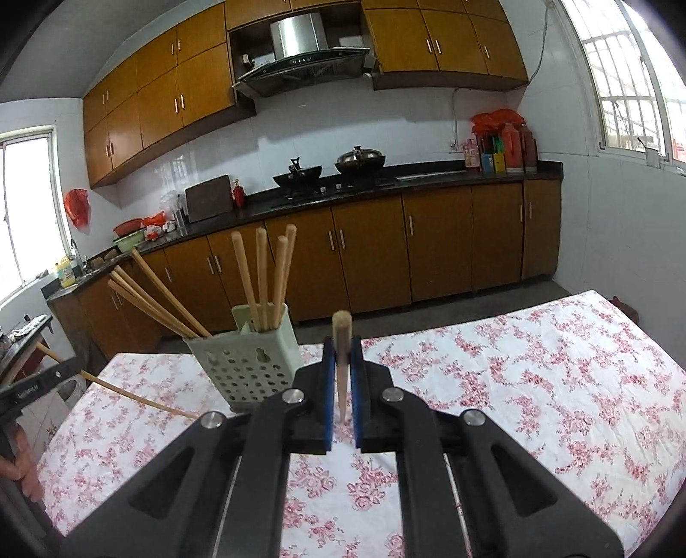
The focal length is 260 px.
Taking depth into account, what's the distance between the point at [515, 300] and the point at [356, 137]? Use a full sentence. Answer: From the point at [515, 300] to the point at [356, 137] it is 1.55 m.
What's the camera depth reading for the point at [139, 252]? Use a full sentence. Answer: The range from the camera to the point at [139, 252] is 1.46 m.
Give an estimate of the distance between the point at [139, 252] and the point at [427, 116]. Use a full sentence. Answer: The point at [427, 116] lies at a distance from the point at [139, 252] of about 2.30 m.
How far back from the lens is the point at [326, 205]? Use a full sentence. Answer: Relative to the camera, the point at [326, 205] sits at a depth of 1.34 m.
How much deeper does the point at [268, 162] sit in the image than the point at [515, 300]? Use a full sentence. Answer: Taking the point at [515, 300] as the reference, the point at [268, 162] is farther away by 0.32 m.
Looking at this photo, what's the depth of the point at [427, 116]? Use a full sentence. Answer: Measured from the camera, the point at [427, 116] is 1.59 m away.
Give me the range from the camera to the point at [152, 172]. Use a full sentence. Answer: From where the picture was taken, the point at [152, 172] is about 1.75 m away.
